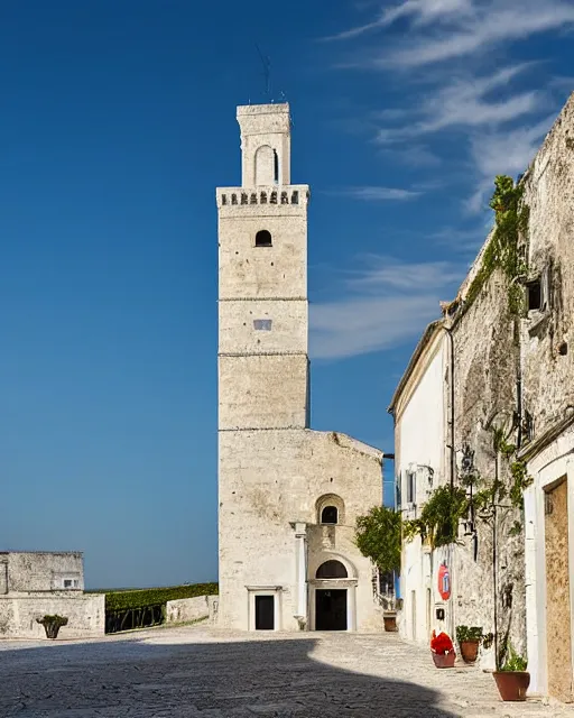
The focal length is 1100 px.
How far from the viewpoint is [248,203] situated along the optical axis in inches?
1740

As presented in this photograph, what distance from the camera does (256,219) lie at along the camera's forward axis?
44125 millimetres

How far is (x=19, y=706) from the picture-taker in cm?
1454

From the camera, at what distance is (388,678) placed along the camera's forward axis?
18.2 meters

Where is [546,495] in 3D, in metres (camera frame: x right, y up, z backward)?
(3.28, -1.72, -13.96)

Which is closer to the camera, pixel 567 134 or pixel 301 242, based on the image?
pixel 567 134

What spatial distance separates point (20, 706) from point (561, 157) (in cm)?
998

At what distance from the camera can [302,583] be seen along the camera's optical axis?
40406mm

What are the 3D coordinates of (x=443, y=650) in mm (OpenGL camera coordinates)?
(2772, -5156, -19547)

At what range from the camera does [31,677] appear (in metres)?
19.5

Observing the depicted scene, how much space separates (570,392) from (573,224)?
2024 mm

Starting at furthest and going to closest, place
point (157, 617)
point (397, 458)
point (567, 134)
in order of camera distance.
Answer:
point (157, 617), point (397, 458), point (567, 134)

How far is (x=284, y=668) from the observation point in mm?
20844

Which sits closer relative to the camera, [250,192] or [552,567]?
[552,567]

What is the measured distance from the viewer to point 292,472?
41.5 m

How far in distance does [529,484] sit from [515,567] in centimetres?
283

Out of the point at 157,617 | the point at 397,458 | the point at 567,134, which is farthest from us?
the point at 157,617

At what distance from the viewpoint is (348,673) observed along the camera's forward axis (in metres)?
19.2

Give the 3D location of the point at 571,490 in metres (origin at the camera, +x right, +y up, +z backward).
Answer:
(3.22, -1.49, -12.48)

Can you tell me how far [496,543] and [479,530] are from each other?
1735 millimetres

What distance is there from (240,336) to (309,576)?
9532mm

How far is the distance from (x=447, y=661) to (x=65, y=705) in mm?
7693

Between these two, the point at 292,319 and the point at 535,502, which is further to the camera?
the point at 292,319
